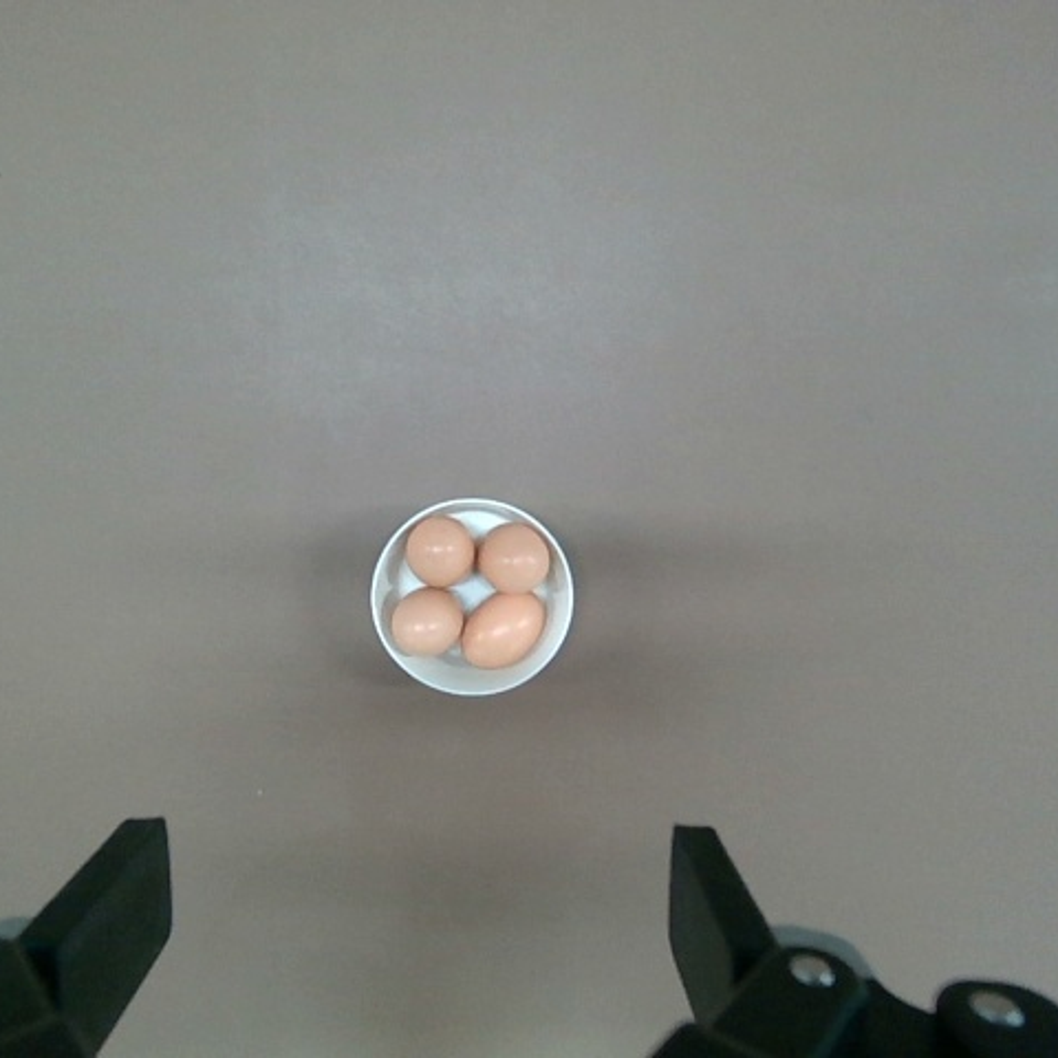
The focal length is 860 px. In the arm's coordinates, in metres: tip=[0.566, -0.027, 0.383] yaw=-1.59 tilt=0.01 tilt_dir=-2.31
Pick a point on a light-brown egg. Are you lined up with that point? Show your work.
Light-brown egg: at (441, 545)
Going straight down, the gripper lands at: (454, 563)
Offset right in the image ≈ -0.007 m
Offset up in the image ≈ 0.011 m
Image right, in the arm's axes = (cos(yaw), sin(yaw)) = (cos(-1.59), sin(-1.59)) = (-0.019, -1.000)
Image up, in the arm's axes = (-sin(yaw), cos(yaw)) = (1.000, -0.019)
Move = offset right × image right + offset up × image up = -0.007 × (-0.019, -1.000) + 0.011 × (1.000, -0.019) = (0.011, 0.007) m
Goal = tip + move = (0.566, -0.027) + (0.011, 0.007) = (0.577, -0.020) m
Length of the move = √(0.011² + 0.007²) = 0.013 m
Lined up (within 0.02 m)? 0.013 < 0.02, so yes
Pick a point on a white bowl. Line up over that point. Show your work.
White bowl: at (446, 673)
Going straight down, the gripper lands at: (454, 563)
Offset right in the image ≈ -0.007 m
Offset up in the image ≈ -0.070 m
Image right, in the arm's axes = (cos(yaw), sin(yaw)) = (cos(-1.59), sin(-1.59)) = (-0.019, -1.000)
Image up, in the arm's axes = (-sin(yaw), cos(yaw)) = (1.000, -0.019)
Move = offset right × image right + offset up × image up = -0.007 × (-0.019, -1.000) + (-0.070) × (1.000, -0.019) = (-0.070, 0.008) m
Goal = tip + move = (0.566, -0.027) + (-0.070, 0.008) = (0.496, -0.019) m
Length of the move = √((-0.070)² + 0.008²) = 0.070 m
Lined up already (within 0.02 m)? 0.070 ≥ 0.02, so no
